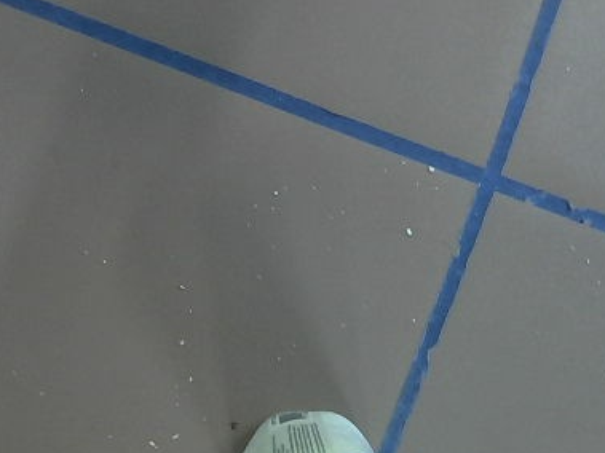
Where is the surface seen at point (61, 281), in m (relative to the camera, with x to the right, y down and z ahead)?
(-0.134, 0.031, 0.409)

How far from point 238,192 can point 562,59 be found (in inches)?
7.83

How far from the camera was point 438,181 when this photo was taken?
42.2 cm

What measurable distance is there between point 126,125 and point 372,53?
0.470 feet

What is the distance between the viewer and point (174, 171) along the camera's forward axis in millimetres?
415

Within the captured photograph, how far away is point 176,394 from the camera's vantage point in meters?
0.409

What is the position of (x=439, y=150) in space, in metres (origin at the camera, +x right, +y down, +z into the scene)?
(0.078, -0.043, 0.423)

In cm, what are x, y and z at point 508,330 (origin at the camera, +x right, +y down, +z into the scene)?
(11.7, 6.0, 42.0)

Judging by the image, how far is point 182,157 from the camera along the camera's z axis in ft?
1.365

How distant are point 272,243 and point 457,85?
0.138m

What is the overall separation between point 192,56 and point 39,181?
110mm

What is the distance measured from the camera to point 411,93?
1.391 feet

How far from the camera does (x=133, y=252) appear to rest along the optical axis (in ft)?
1.351

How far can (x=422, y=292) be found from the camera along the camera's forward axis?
1.372ft

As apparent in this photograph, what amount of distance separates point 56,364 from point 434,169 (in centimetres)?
23.8

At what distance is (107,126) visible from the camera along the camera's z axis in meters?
0.415

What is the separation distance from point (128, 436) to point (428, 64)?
0.881 feet

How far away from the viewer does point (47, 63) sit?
41.5cm
